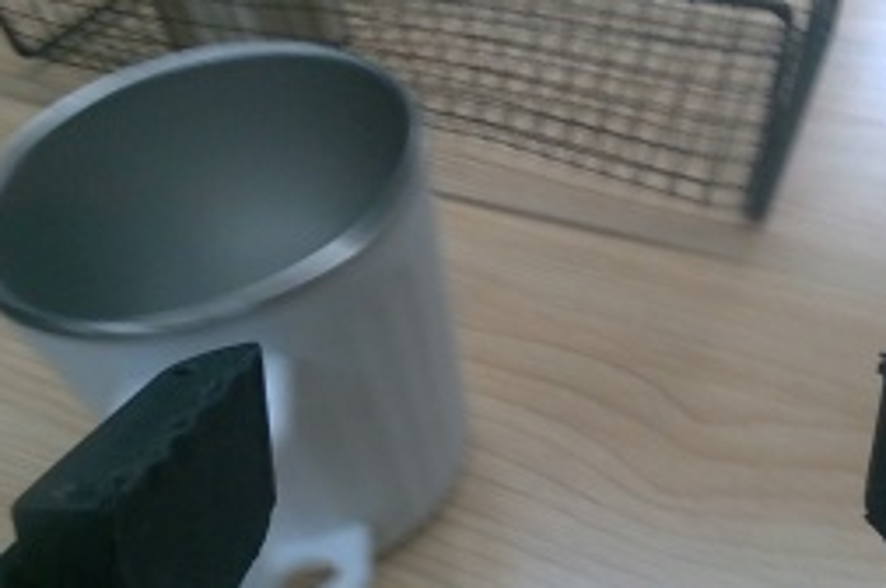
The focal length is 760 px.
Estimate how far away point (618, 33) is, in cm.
35.6
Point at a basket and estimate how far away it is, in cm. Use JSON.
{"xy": [604, 47], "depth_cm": 34.9}
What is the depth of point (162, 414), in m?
0.07
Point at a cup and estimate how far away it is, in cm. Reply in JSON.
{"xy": [197, 218], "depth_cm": 18.5}
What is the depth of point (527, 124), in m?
0.32
